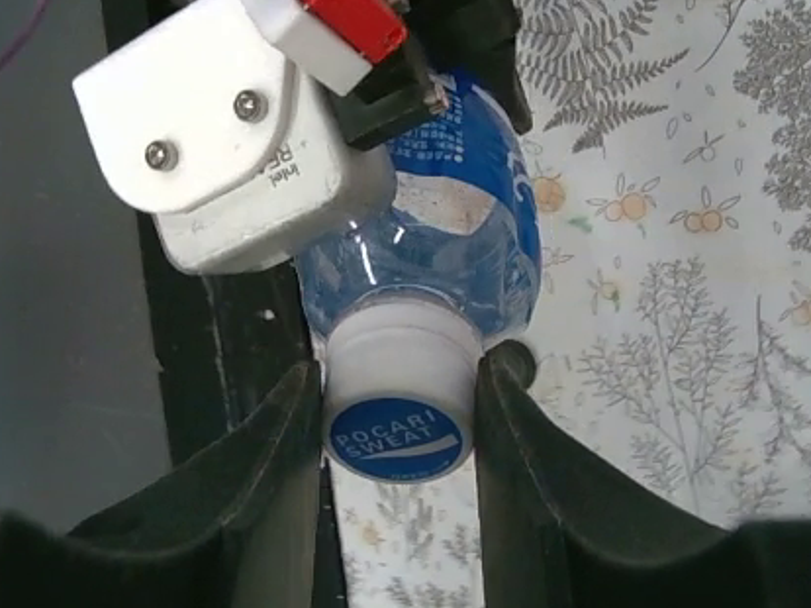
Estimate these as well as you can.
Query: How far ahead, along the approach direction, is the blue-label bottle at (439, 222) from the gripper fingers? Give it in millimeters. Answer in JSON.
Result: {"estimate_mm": 28}
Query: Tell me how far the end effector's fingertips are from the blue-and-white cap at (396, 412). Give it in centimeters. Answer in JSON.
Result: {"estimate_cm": 1.3}
